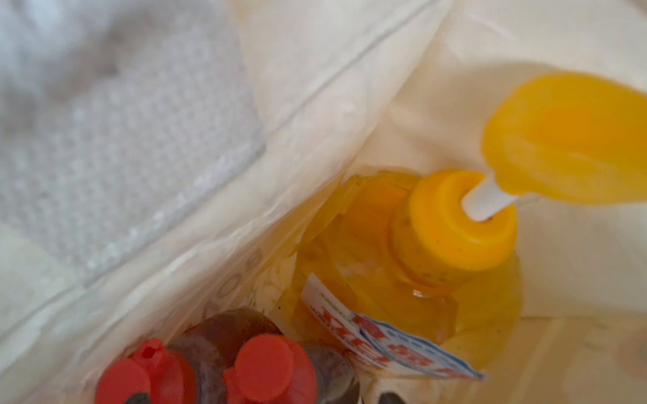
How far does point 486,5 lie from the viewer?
99mm

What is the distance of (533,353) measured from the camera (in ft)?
0.600

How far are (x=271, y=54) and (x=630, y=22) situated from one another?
0.267ft

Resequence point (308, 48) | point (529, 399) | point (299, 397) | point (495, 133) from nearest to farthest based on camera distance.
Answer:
point (308, 48) → point (495, 133) → point (299, 397) → point (529, 399)

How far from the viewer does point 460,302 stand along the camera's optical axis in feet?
0.446

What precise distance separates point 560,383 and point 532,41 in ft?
0.427

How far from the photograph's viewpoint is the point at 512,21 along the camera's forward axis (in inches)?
3.90

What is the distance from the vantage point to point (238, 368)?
4.37 inches

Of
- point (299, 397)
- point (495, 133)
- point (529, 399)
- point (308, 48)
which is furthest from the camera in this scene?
point (529, 399)

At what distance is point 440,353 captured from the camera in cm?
13.3

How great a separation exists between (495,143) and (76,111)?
8.8cm

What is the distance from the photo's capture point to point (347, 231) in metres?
0.149

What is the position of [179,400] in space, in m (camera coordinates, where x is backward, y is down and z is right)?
(-0.108, 0.063, -0.049)

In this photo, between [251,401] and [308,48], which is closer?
[308,48]

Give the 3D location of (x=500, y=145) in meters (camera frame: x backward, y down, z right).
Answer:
(-0.090, -0.012, 0.040)

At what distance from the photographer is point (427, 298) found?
0.133 meters

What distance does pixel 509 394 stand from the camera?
0.179 m

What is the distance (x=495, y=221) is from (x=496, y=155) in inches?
1.27

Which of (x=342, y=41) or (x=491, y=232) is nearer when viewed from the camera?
(x=342, y=41)

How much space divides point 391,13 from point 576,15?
46 mm

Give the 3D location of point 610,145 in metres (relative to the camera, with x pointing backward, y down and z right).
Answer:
(-0.088, -0.011, 0.061)

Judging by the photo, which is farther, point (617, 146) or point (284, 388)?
point (284, 388)

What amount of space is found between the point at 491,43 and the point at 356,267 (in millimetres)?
81
